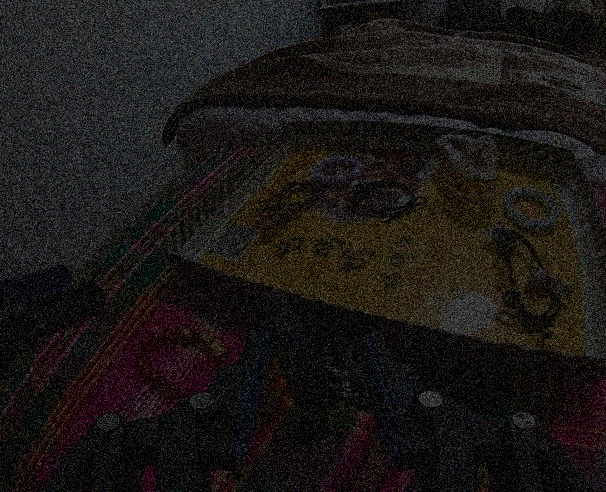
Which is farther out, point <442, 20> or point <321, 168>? point <442, 20>
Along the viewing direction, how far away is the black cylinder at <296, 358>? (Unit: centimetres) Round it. about 13cm
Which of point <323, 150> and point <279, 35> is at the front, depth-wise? point <323, 150>
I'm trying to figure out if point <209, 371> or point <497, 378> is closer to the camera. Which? point <497, 378>
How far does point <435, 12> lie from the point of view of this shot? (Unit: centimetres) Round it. about 183cm
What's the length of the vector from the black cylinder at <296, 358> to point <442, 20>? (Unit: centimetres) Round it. about 262cm
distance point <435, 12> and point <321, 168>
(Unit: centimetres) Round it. about 253cm
